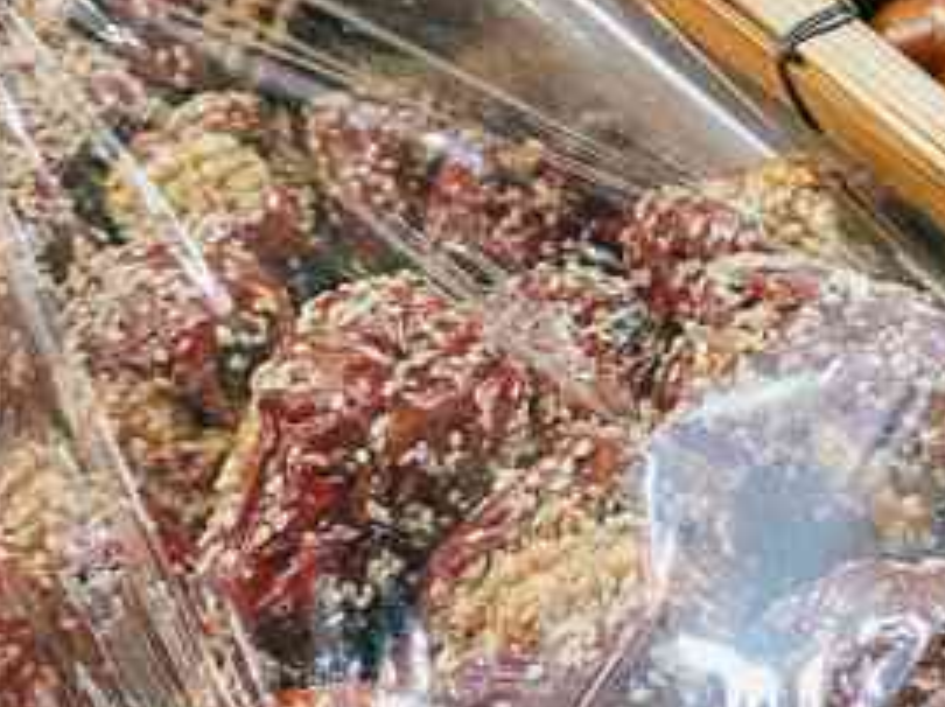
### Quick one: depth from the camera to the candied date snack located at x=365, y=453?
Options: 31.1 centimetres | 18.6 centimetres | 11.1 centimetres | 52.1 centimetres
52.1 centimetres

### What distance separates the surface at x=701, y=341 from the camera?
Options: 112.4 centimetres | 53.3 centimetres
53.3 centimetres

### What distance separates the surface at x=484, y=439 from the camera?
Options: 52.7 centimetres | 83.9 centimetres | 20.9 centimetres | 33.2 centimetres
52.7 centimetres

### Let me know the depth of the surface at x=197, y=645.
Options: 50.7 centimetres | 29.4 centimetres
50.7 centimetres

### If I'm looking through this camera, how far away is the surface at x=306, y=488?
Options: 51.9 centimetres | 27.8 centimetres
51.9 centimetres

